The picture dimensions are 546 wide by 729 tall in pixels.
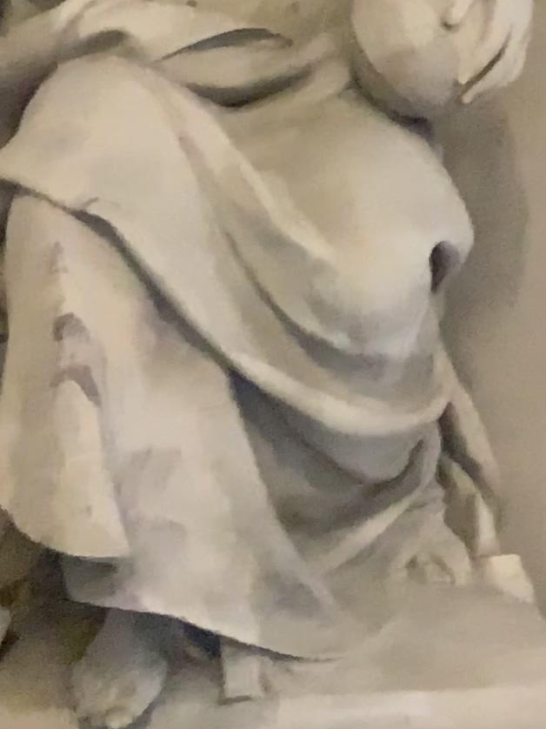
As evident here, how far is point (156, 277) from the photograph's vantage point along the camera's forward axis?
98.8 inches

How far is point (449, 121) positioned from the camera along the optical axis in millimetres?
3619

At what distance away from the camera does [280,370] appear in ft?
8.79

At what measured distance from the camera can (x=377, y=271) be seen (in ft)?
8.51

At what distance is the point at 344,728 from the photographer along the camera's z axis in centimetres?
286

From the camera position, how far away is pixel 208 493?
268cm

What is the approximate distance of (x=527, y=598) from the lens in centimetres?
330

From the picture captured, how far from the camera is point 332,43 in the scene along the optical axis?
284 centimetres

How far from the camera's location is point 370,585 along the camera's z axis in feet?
10.1
